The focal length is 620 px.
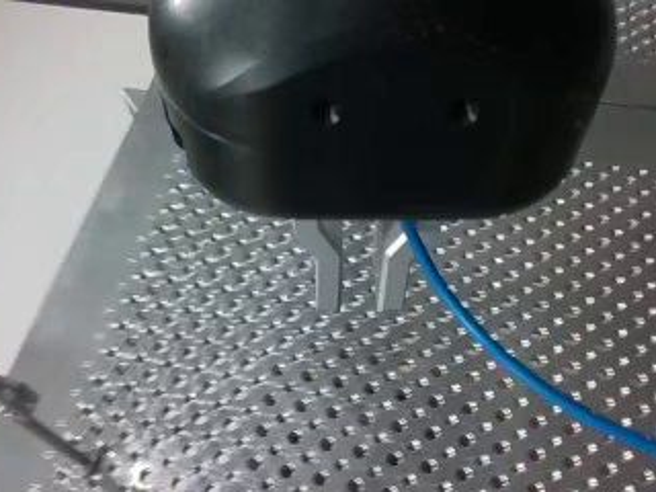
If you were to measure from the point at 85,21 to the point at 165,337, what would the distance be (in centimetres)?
36.1

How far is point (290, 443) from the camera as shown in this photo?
36.8 cm

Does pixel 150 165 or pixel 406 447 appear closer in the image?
pixel 406 447

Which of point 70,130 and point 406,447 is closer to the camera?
point 406,447

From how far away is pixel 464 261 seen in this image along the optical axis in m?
0.44

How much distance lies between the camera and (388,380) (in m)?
0.39

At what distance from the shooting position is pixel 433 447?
1.199ft

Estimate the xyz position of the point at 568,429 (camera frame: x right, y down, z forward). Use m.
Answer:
(0.143, 0.109, 0.372)

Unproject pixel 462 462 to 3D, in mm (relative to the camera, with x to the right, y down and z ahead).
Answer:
(78, 126, 361)

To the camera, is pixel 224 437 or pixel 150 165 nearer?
pixel 224 437

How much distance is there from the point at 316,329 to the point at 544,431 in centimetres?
15.2

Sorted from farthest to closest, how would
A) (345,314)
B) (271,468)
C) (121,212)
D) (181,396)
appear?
(121,212) > (345,314) > (181,396) > (271,468)

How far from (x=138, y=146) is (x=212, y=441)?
0.25 metres

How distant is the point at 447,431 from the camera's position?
1.215ft

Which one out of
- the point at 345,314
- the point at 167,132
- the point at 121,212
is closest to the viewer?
the point at 345,314

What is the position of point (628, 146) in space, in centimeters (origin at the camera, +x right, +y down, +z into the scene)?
(23.1, -7.6, 49.0)

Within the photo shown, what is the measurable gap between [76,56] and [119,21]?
0.192 ft

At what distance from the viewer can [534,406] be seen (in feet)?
1.24

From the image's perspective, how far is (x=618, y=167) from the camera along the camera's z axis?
1.572ft

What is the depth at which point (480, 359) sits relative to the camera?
39.5cm

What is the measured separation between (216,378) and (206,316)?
0.04 m

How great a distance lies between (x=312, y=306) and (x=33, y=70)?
1.161 feet

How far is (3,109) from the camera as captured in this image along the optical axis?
534 mm
